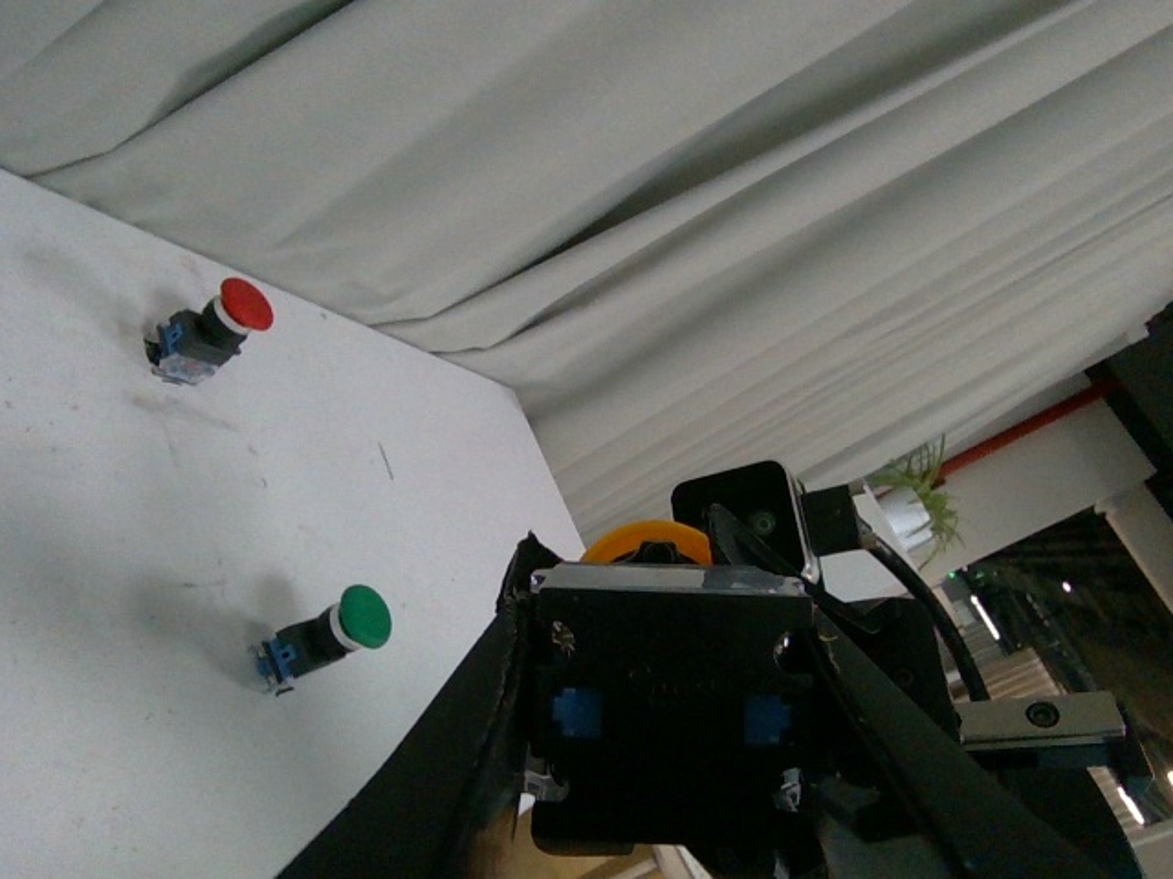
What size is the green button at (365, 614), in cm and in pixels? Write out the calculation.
Actual size ~ 3.4 cm
Edges: (365, 586), (365, 645)
Size in the image = 645 - 586 = 59 px
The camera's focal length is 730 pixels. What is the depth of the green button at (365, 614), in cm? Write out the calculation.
Depth = focal length * actual size / size in the image = 730 * 3.4 / 59 = 42.1 cm
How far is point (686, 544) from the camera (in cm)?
15.9
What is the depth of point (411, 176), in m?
0.549
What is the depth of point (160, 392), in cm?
45.7
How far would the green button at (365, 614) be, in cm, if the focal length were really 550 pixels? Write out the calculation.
Depth = focal length * actual size / size in the image = 550 * 3.4 / 59 = 31.7 cm
